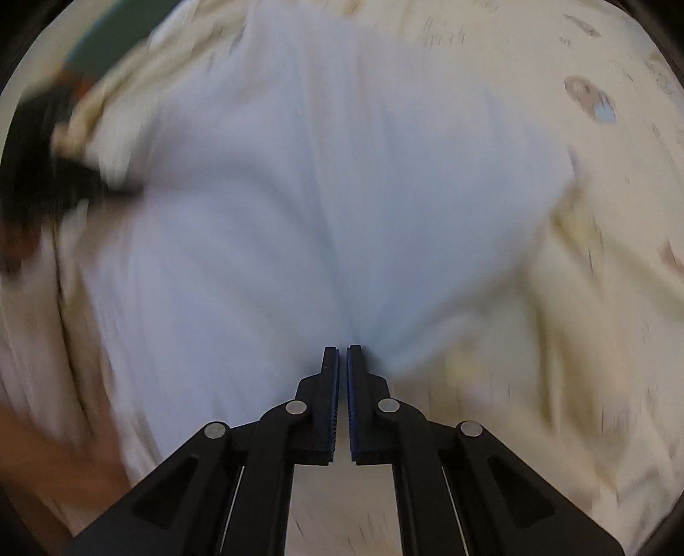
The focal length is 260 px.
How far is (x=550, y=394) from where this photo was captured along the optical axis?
0.107 meters

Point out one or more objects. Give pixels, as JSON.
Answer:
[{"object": "bear-print sheet", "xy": [606, 170]}, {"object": "garment", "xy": [321, 192]}]

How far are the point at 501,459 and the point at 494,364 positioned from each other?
8.4 centimetres

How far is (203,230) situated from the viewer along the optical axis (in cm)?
16.1

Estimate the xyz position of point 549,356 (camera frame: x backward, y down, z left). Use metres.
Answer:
(-0.112, 0.040, -0.117)

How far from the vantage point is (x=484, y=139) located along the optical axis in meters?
0.121

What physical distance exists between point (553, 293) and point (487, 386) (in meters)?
0.066

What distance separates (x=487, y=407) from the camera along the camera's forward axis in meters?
0.119

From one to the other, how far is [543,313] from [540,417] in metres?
0.062

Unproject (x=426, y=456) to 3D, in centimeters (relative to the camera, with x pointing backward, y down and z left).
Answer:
(-5.3, 4.2, -2.1)

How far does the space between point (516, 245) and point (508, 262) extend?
0.037 feet

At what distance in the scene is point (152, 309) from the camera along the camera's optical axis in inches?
6.35

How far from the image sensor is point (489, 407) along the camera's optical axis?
11.9 cm

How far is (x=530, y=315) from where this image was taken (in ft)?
0.400

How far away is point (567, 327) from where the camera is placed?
0.108 metres
